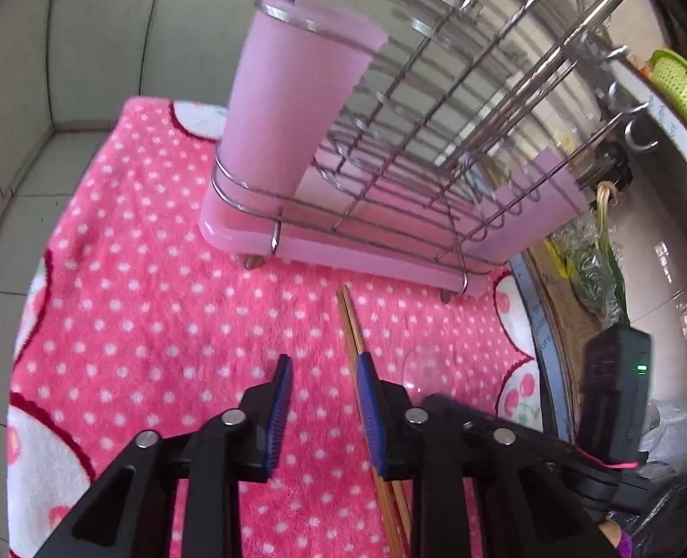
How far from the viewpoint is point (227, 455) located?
6.1cm

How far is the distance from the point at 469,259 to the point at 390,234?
8.5cm

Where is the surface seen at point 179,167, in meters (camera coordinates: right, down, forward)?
(-0.135, -0.095, 0.203)

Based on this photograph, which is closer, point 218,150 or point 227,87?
point 218,150

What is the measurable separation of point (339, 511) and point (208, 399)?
0.365ft

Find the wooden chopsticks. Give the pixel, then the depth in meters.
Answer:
(352, 327), 0.214 meters

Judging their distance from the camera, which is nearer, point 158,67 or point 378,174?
point 378,174

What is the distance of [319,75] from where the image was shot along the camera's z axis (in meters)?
0.10

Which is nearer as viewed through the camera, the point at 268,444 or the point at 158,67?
the point at 268,444

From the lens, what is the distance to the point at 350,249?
206 millimetres

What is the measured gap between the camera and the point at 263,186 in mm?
161

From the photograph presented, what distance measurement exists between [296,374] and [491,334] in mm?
231

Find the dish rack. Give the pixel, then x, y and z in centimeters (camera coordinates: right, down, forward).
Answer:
[447,124], at (42.0, -61.3, 99.3)

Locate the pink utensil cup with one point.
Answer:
(292,104)

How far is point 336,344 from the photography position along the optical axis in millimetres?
205

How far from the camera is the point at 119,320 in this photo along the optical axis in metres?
0.14

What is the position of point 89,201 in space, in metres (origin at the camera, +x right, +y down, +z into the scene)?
(-0.185, -0.060, 0.149)

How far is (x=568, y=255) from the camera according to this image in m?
0.47

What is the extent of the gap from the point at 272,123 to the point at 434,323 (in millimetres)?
215

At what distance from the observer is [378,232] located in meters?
0.22
